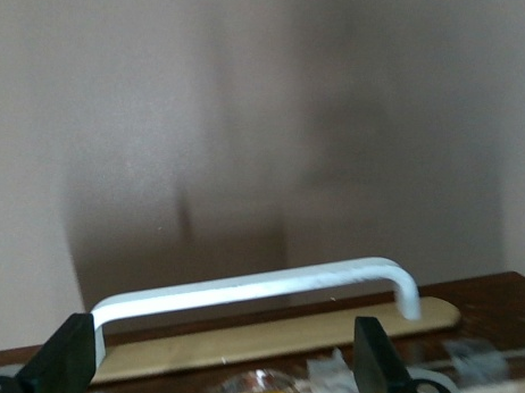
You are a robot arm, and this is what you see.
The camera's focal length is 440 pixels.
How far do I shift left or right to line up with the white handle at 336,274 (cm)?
5.1 right
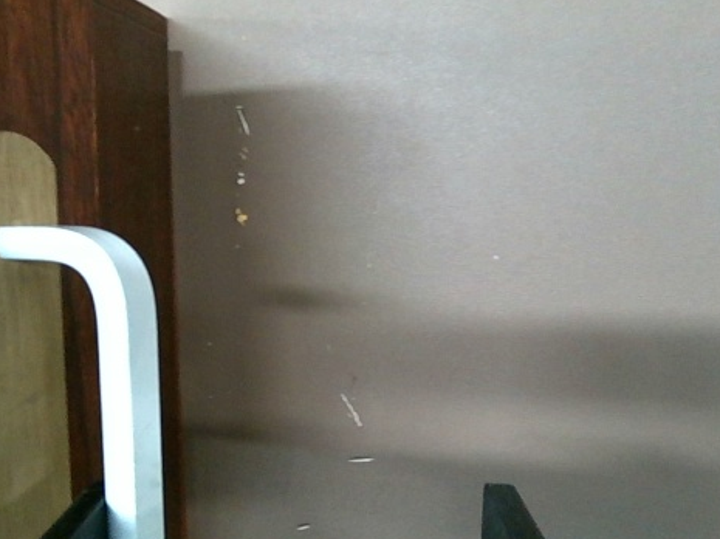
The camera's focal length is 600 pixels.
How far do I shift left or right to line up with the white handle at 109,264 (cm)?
4.1 left
